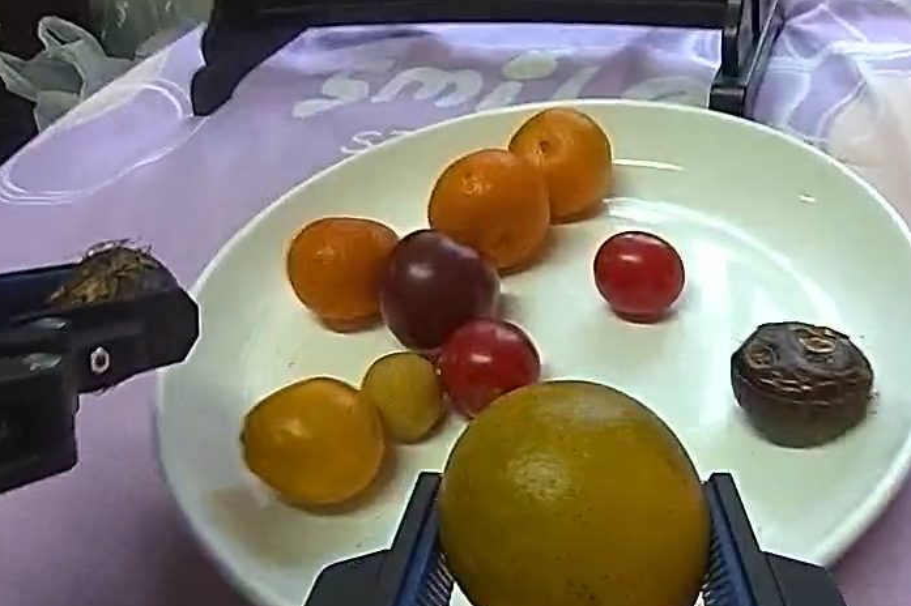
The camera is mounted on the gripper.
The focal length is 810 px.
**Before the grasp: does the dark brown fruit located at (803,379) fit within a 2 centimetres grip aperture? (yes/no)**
No

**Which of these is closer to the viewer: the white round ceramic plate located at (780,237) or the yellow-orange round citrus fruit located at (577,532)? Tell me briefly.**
the yellow-orange round citrus fruit

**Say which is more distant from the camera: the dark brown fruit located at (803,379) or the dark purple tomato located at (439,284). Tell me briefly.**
The dark purple tomato is deeper.

